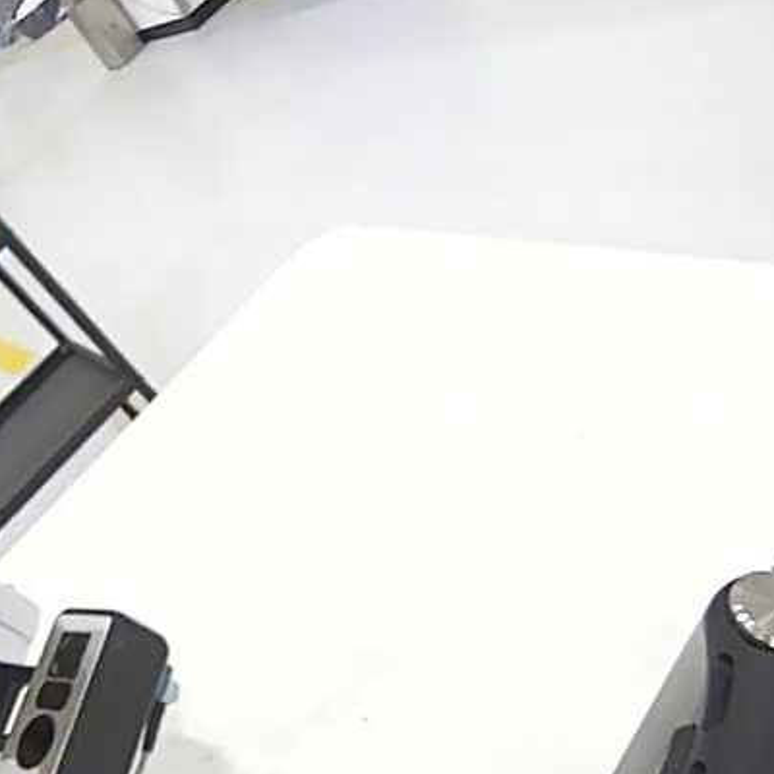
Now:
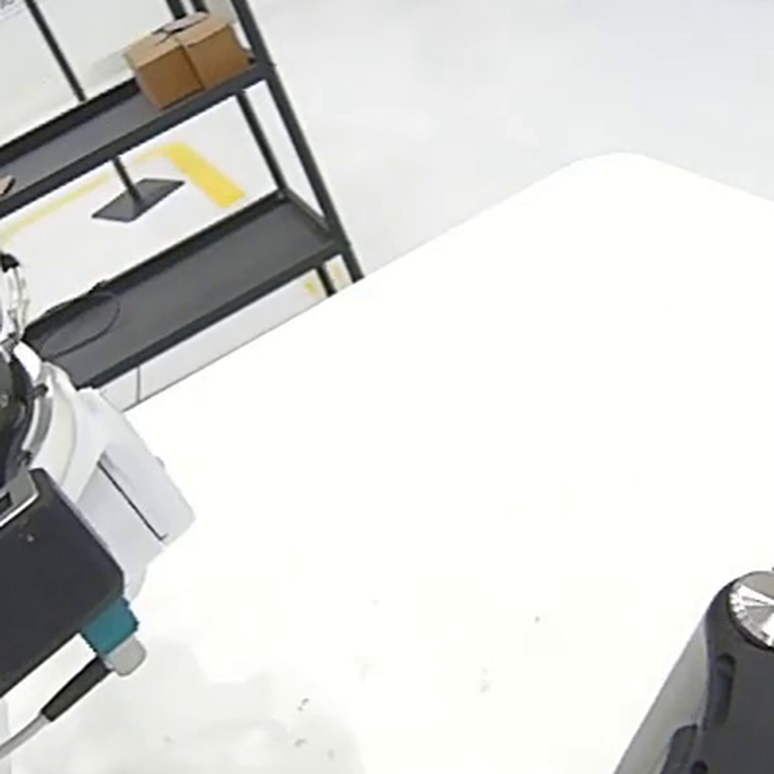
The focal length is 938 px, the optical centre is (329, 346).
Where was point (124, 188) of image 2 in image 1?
out of view
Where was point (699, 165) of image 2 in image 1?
[452, 205]
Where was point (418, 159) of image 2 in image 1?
[197, 278]
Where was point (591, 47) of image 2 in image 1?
[326, 127]
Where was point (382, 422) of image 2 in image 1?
[173, 557]
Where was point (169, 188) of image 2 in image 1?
out of view
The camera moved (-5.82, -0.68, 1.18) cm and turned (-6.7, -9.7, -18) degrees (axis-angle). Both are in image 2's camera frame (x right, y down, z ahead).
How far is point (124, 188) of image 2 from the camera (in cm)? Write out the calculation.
Same point in image 1: out of view, so can't triangulate
Depth by eye ≈ 336.3 cm
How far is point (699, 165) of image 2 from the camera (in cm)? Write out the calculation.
Same point in image 1: (452, 205)
Lens distortion: too large to triangulate
Depth by eye ≈ 201.2 cm
